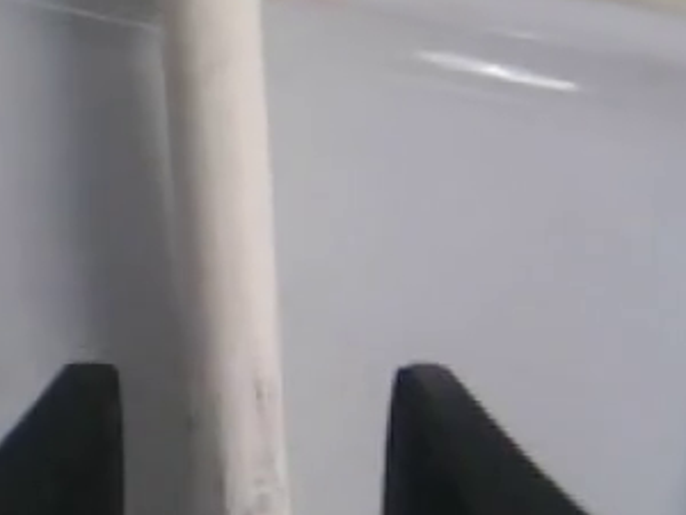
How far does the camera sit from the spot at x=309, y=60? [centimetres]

That's 17.4 cm.

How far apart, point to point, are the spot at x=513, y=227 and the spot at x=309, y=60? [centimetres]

About 4.2 cm.

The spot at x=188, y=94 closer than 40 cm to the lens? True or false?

true

